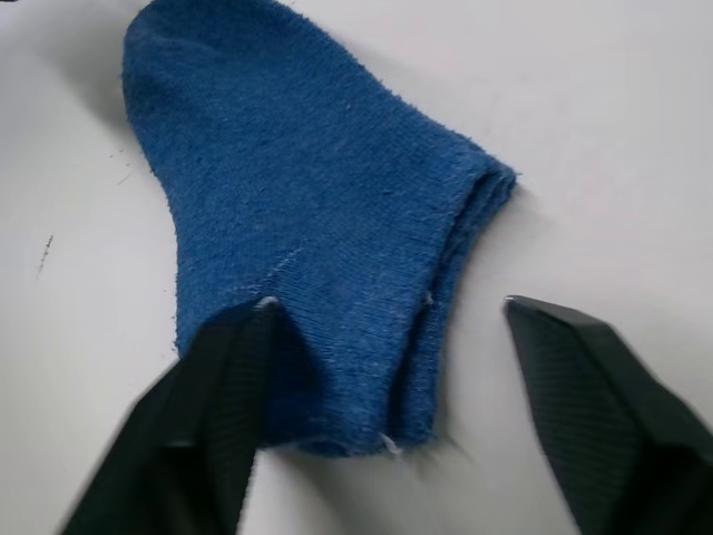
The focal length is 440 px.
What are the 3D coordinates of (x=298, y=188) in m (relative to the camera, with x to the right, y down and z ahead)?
(-0.016, -0.022, 0.119)

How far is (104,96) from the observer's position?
0.184 metres

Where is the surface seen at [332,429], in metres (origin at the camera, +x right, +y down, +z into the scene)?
(-0.005, 0.034, 0.091)

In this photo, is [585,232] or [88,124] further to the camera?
[88,124]

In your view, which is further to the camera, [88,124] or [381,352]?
[88,124]

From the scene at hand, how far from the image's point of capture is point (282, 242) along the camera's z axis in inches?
4.37

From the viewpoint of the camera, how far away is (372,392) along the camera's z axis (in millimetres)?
90

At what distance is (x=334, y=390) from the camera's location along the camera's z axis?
9.2 cm

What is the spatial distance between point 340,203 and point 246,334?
4.6cm

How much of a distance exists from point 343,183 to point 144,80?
0.330ft

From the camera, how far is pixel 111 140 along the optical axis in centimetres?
16.7

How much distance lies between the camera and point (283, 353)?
10.0 centimetres

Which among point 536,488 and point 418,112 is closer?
point 536,488

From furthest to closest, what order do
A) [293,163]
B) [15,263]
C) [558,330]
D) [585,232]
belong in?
[15,263] → [293,163] → [585,232] → [558,330]

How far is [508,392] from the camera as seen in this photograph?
90 millimetres

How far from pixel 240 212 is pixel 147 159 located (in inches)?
2.24

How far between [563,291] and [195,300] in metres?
0.089

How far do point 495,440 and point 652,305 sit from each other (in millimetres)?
44

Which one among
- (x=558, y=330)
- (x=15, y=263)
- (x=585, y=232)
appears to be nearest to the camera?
(x=558, y=330)

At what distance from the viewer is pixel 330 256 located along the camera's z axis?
0.106 metres

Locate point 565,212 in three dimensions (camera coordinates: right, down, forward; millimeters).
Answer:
(51, -14, 105)

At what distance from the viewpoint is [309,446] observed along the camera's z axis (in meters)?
0.094

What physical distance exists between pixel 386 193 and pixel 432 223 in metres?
0.015
